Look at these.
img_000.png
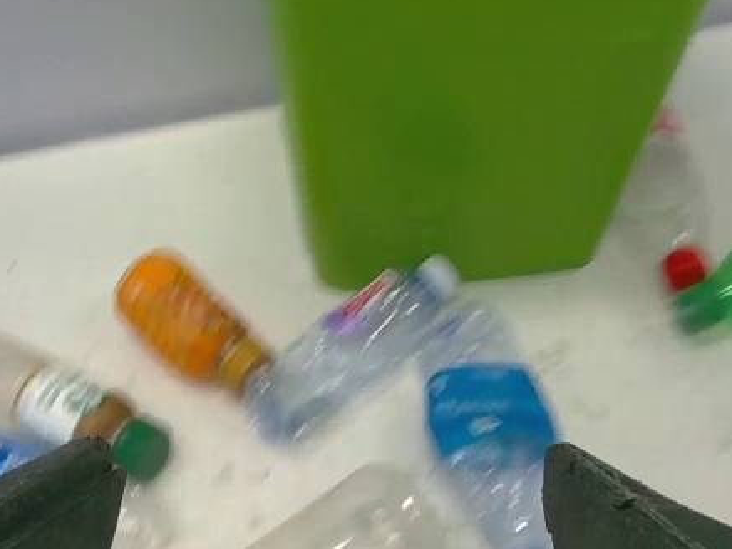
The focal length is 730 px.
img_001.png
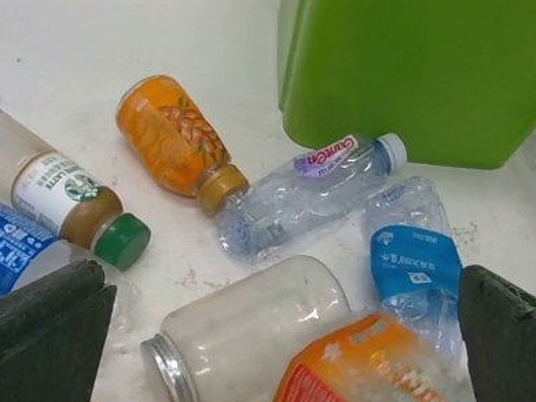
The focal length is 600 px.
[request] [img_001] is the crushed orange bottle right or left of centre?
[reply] left
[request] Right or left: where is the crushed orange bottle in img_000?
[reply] left
